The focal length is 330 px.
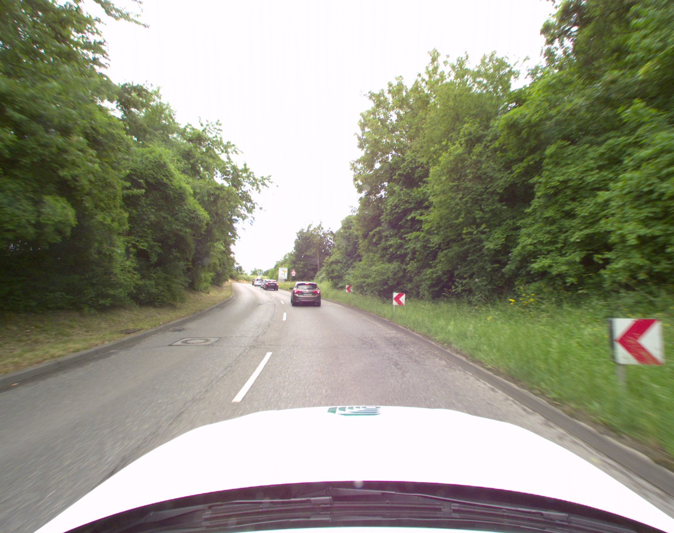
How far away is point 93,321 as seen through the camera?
10.0 m

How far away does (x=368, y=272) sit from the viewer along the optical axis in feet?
64.6

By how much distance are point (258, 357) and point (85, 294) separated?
7.34 metres

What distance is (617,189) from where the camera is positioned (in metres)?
5.80

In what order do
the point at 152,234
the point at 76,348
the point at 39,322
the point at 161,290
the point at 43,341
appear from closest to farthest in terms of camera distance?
1. the point at 76,348
2. the point at 43,341
3. the point at 39,322
4. the point at 152,234
5. the point at 161,290

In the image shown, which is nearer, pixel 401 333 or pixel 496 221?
pixel 401 333

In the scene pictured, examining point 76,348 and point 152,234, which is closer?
point 76,348

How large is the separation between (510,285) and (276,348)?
24.9ft

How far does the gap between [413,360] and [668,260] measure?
4562mm

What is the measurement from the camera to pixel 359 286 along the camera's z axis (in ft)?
68.8

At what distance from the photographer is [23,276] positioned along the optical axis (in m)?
9.68

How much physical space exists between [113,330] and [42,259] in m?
2.92

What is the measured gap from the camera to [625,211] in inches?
227

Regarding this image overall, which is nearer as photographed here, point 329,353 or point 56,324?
point 329,353

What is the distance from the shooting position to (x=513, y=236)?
9973mm

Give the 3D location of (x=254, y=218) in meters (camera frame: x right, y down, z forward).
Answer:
(-5.15, -2.92, 21.03)

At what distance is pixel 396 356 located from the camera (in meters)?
6.65

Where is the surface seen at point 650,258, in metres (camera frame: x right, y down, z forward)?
(5.45, -0.14, 5.48)

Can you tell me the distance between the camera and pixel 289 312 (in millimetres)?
15993

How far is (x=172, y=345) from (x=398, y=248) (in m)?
12.7

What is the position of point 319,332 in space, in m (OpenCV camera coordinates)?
(-0.53, 1.98, 9.77)

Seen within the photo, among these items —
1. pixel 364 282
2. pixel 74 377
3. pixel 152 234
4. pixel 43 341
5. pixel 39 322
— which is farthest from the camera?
pixel 364 282

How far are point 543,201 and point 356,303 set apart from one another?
37.8 ft
